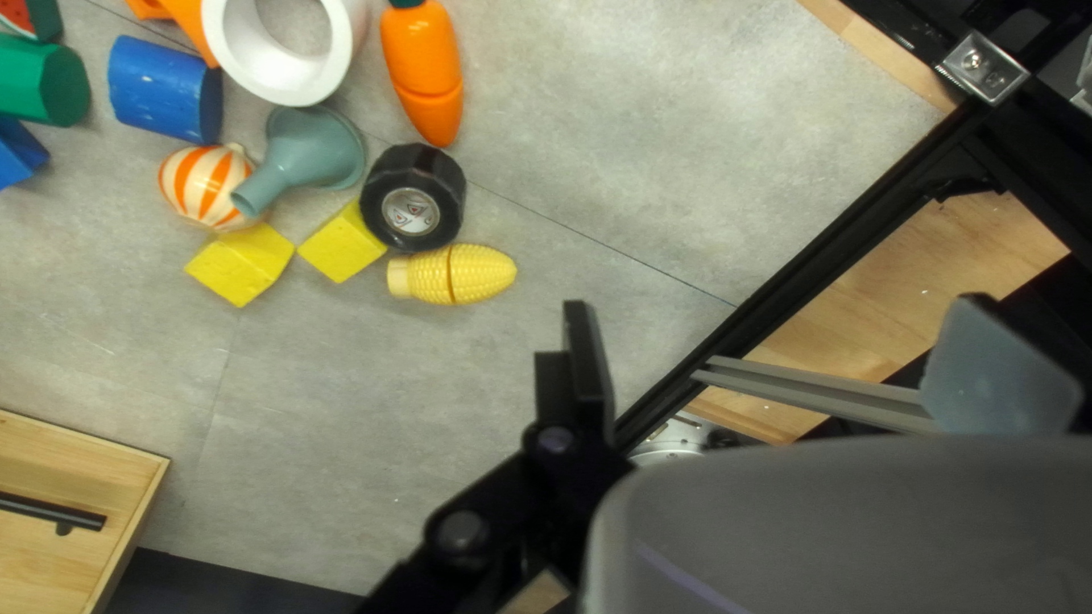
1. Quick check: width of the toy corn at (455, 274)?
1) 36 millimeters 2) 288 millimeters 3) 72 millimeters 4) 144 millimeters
1
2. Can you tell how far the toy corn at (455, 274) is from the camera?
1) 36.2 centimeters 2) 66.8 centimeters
1
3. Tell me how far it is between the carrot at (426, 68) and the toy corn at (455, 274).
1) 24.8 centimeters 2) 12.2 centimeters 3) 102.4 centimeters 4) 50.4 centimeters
2
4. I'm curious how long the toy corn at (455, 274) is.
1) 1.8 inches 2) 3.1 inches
2
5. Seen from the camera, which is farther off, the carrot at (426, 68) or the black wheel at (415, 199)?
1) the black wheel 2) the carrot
1
